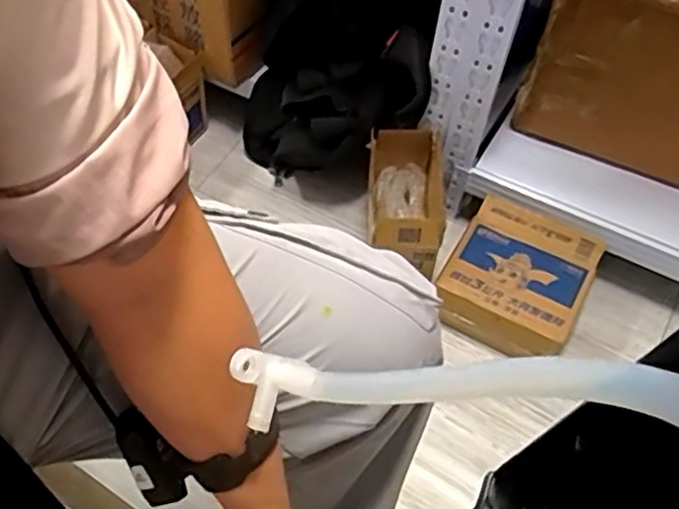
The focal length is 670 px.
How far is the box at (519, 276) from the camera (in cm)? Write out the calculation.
Edge pixels: (451, 251), (580, 312)
True size ~ 23.1 cm
Apparent size = sqrt((580 - 451)**2 + (312 - 251)**2) = 143 px
Depth = focal length * true size / apparent size = 670 * 23.1 / 143 = 108.2 cm
